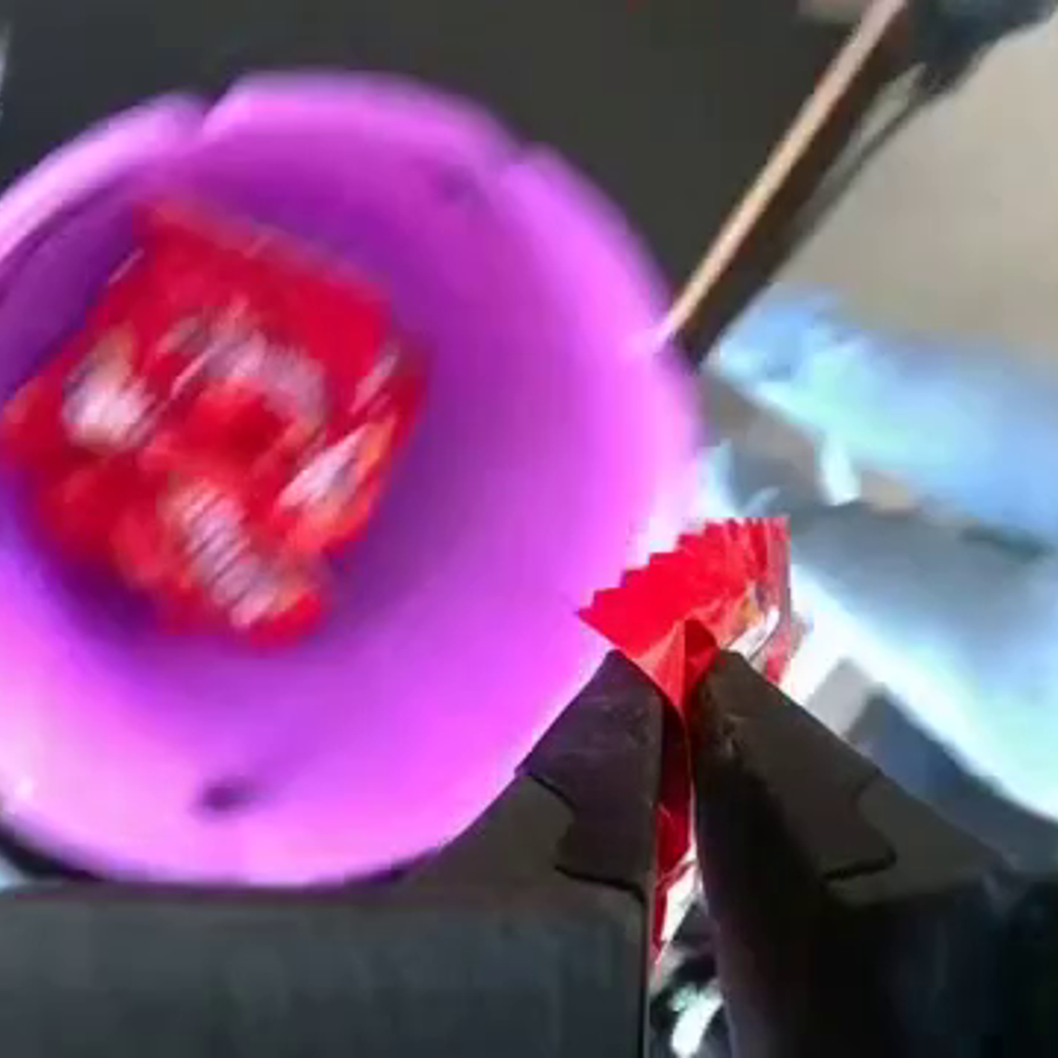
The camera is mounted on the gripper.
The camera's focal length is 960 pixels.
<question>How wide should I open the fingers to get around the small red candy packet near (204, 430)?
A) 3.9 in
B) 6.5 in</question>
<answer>A</answer>
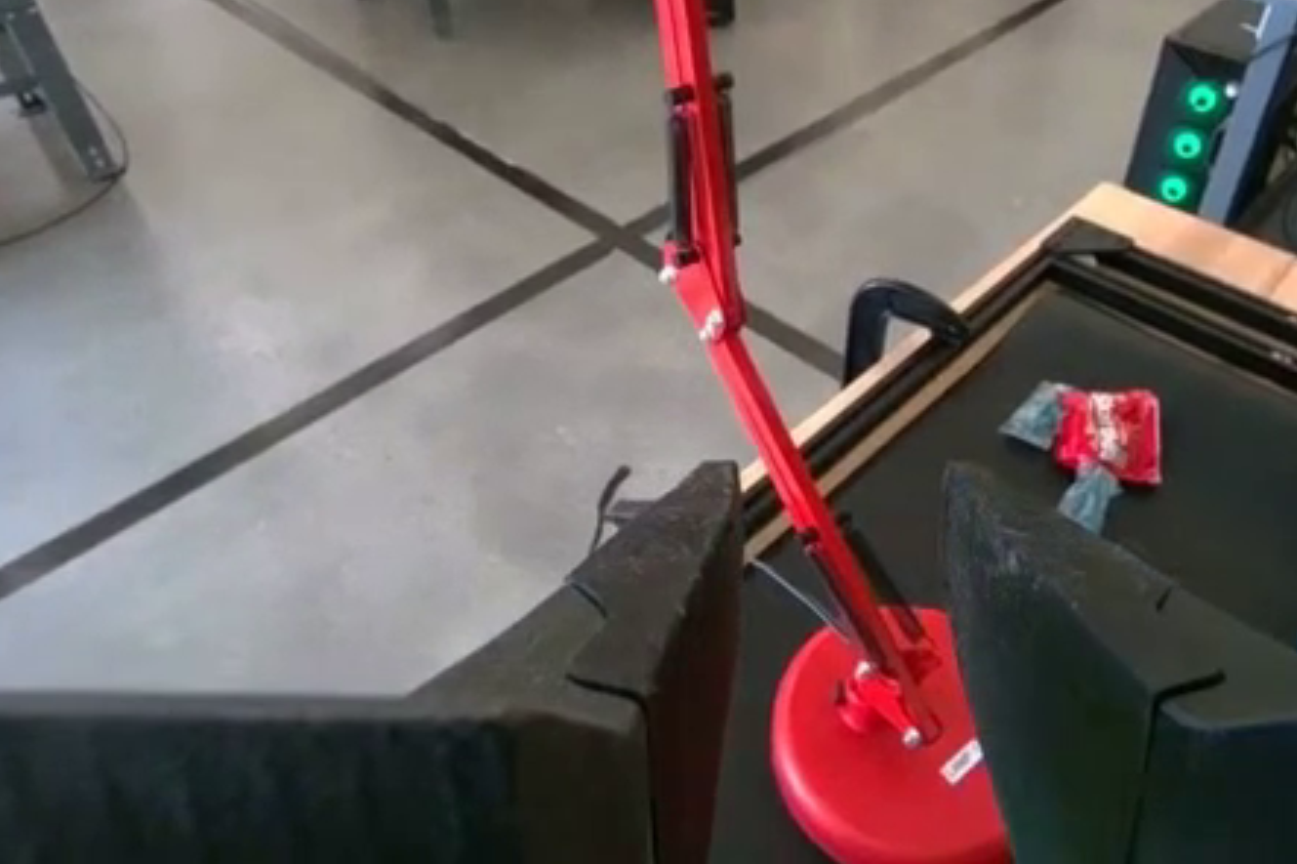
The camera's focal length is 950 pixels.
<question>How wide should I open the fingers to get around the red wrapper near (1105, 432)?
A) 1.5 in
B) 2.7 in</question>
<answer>B</answer>
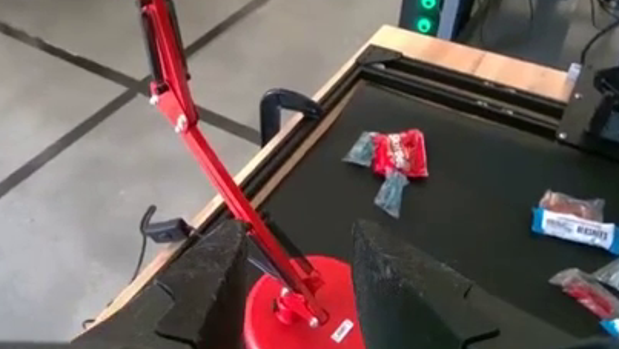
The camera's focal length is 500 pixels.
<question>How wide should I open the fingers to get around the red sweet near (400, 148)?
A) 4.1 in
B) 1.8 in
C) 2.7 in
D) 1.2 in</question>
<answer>C</answer>
